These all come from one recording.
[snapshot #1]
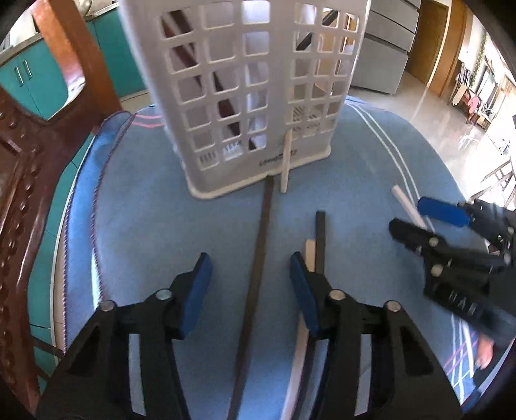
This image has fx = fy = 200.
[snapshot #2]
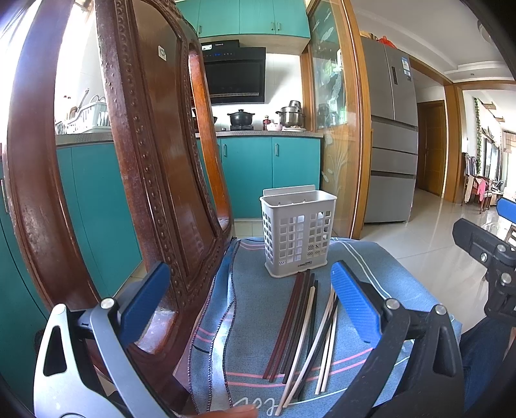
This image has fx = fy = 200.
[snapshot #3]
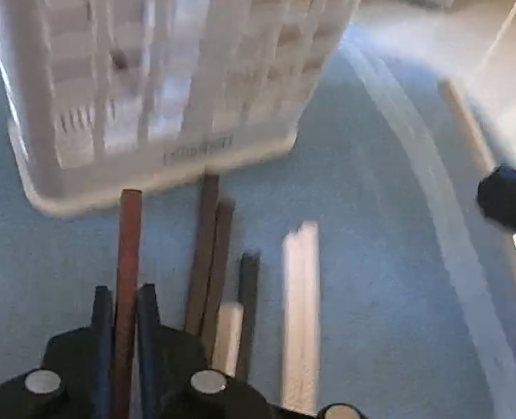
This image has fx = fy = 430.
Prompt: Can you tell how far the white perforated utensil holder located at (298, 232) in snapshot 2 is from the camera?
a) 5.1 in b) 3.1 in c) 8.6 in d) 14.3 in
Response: d) 14.3 in

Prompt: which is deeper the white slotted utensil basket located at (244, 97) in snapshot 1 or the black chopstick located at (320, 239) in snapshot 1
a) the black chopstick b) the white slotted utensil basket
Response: a) the black chopstick

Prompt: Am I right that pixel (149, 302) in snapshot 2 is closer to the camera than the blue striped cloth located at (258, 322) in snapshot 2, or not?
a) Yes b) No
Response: a) Yes

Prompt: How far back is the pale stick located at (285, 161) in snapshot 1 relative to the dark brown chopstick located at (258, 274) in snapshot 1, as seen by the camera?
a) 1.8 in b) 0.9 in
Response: b) 0.9 in

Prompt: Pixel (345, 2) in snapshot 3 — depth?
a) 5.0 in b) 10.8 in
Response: a) 5.0 in

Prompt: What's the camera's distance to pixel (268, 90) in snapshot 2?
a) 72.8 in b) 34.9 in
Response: a) 72.8 in

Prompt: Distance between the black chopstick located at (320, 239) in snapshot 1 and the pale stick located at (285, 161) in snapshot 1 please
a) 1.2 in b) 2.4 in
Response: b) 2.4 in

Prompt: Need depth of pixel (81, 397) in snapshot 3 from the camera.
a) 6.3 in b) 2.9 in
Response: b) 2.9 in

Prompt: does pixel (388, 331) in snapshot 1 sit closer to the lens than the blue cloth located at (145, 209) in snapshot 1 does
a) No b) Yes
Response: b) Yes

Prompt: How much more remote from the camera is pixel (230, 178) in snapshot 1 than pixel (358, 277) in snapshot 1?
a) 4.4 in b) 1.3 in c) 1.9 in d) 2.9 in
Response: b) 1.3 in

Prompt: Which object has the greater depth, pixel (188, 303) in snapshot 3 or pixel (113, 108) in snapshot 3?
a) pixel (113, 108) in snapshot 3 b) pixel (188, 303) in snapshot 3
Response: b) pixel (188, 303) in snapshot 3

